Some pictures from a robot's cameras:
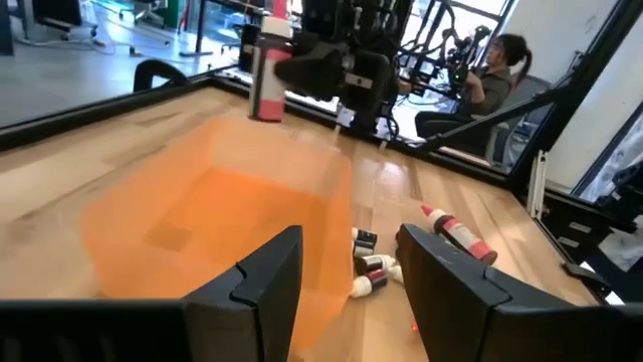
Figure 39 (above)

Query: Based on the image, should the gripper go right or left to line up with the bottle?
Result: right
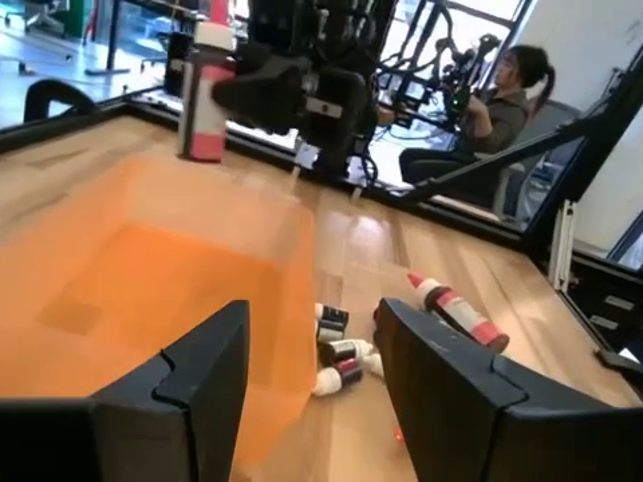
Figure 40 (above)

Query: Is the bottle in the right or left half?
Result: right
